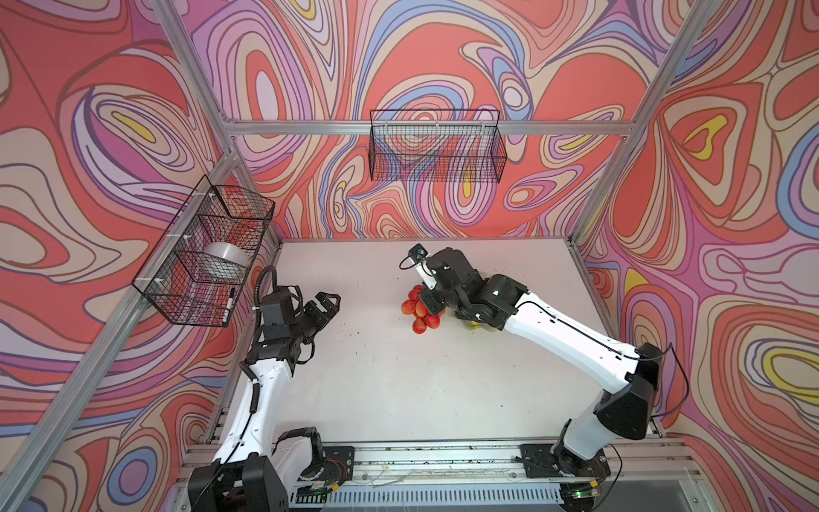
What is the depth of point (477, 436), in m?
0.82
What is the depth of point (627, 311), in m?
0.98
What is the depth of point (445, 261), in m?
0.54
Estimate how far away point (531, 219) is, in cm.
123.1
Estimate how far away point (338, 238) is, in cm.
126.6
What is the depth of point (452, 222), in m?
1.23
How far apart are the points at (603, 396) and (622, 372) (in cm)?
9.0
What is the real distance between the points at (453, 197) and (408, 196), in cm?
16.3
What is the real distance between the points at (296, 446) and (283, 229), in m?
0.85
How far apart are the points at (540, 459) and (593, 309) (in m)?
0.52
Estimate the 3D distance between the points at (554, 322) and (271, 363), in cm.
47.7
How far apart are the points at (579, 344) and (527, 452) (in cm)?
45.1
